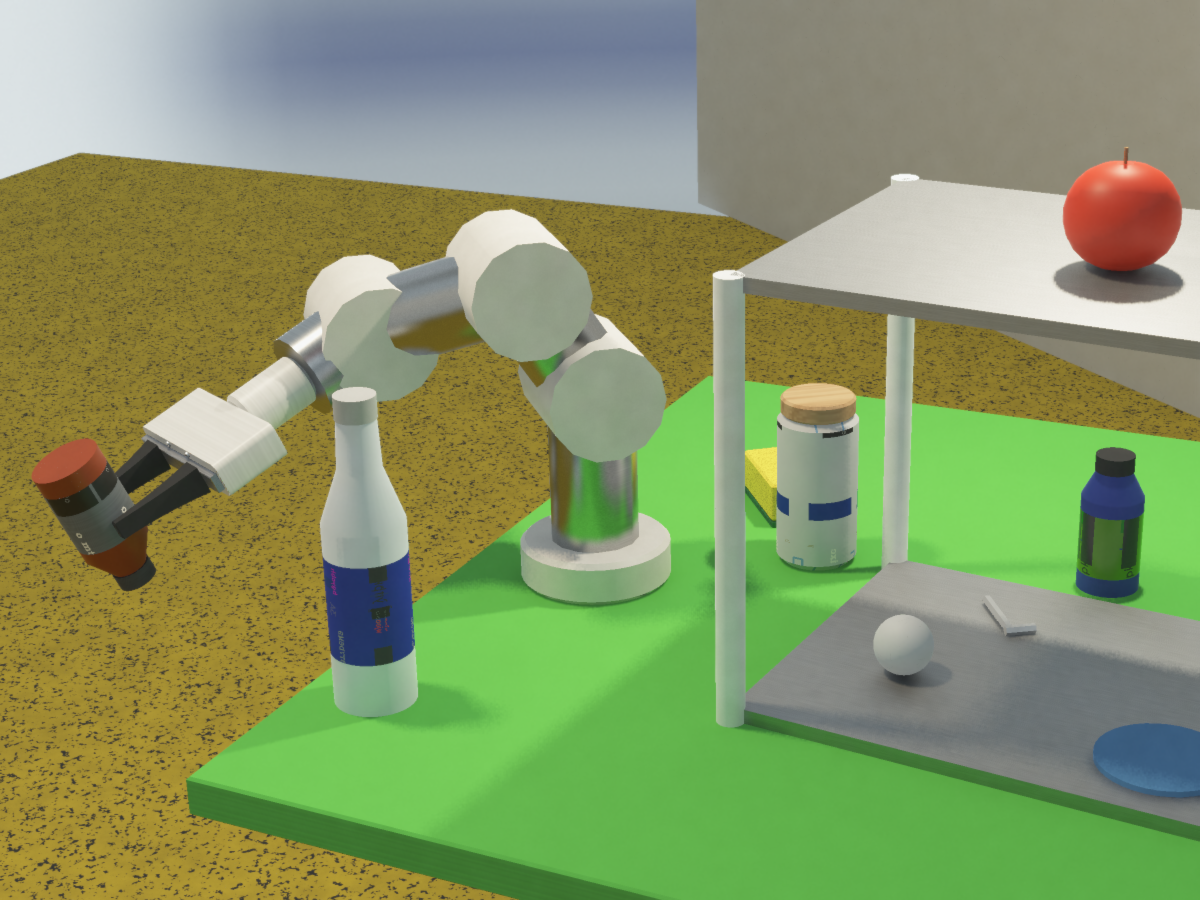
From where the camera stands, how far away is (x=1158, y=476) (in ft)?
6.047

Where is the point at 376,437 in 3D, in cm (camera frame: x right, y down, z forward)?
(-15.2, -0.9, 141.8)

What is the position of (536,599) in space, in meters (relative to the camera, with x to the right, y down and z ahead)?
(-0.050, 0.118, 1.641)

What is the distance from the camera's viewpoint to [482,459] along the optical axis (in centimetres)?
446.4

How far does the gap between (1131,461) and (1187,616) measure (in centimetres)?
12.5

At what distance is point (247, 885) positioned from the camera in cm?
295.1

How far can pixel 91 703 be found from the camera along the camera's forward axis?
3.475m

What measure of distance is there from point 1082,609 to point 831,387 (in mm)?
264

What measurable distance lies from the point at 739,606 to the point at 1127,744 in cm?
27.1

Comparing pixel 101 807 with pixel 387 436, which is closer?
pixel 101 807

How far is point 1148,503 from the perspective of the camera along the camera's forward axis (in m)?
1.787

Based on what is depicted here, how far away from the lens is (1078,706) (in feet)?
4.701

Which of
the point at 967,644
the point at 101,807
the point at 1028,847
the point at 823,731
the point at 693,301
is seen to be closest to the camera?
the point at 1028,847

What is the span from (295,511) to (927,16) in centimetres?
211.2

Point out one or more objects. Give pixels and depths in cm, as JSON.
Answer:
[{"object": "bottle", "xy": [94, 511], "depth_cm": 151.6}, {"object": "hex key", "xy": [1005, 621], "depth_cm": 154.3}]

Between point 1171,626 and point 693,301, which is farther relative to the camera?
point 693,301

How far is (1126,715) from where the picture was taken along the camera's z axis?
141.9cm

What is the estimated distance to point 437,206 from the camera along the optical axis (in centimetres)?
647.6
